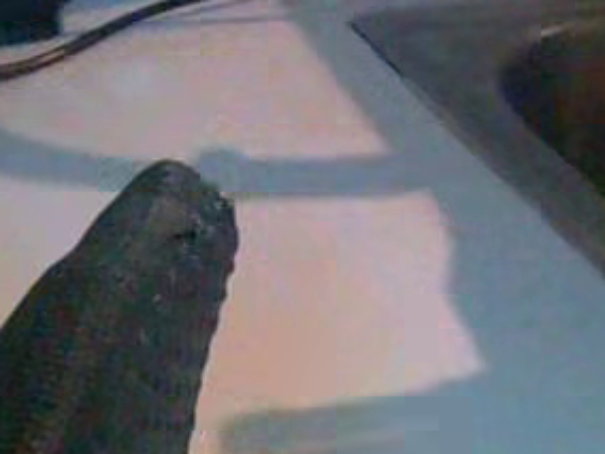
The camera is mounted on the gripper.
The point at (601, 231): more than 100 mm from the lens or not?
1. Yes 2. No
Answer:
1
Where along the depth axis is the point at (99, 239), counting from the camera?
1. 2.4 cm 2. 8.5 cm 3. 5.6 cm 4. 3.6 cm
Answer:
2
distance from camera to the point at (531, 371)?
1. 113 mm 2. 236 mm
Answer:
2
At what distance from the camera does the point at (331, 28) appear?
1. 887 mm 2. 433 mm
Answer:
2
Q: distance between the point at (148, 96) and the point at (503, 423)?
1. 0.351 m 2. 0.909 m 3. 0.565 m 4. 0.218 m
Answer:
4
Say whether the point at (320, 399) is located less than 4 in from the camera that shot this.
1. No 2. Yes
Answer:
1
